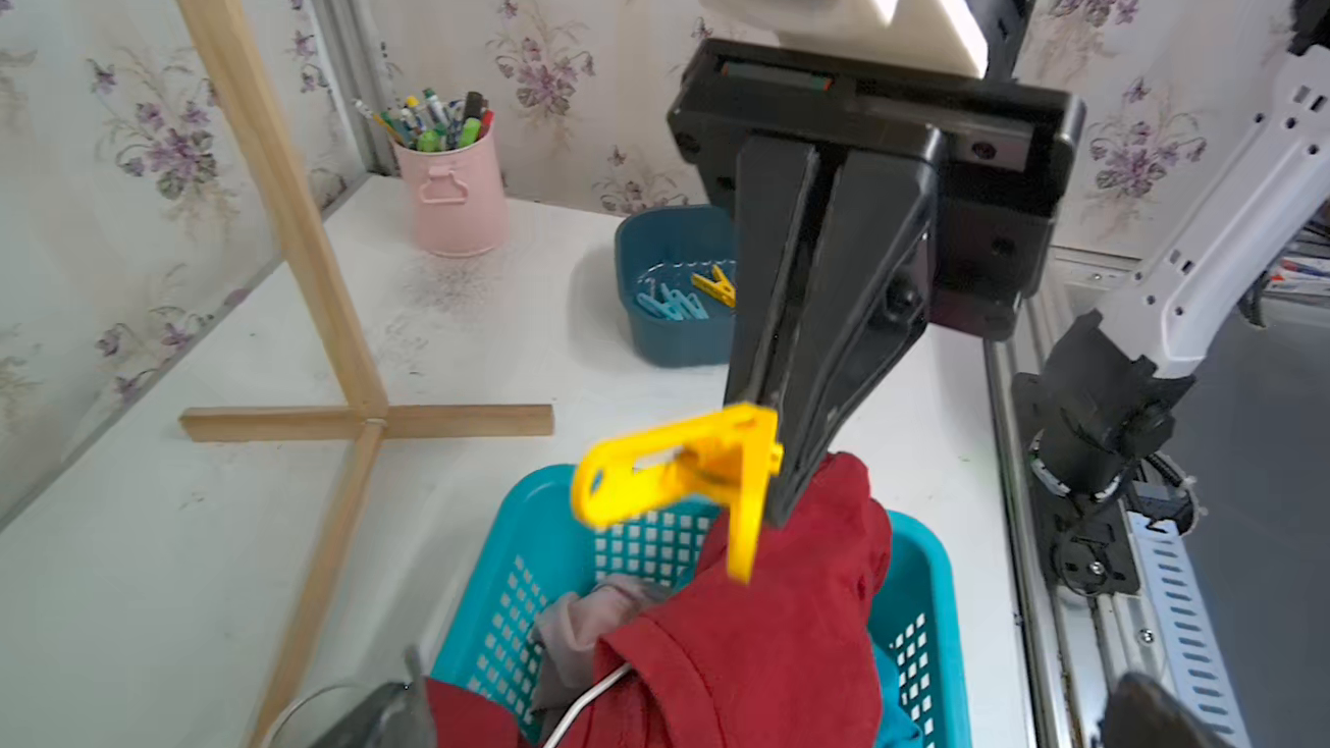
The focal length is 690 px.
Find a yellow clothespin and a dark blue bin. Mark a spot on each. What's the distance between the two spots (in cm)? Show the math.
Yellow clothespin: at (728, 447), depth: about 13.2 cm
Dark blue bin: at (673, 244), depth: about 69.8 cm
Gap across the image: about 13.1 cm
Depth gap = 69.8 - 13.2 = 56.6 cm
Distance = sqrt(gap across the image^2 + depth gap^2) = sqrt(13.1^2 + 56.6^2) = 58.1 cm
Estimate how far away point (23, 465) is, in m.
0.505
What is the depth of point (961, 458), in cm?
59.1
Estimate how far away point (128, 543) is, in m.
0.470
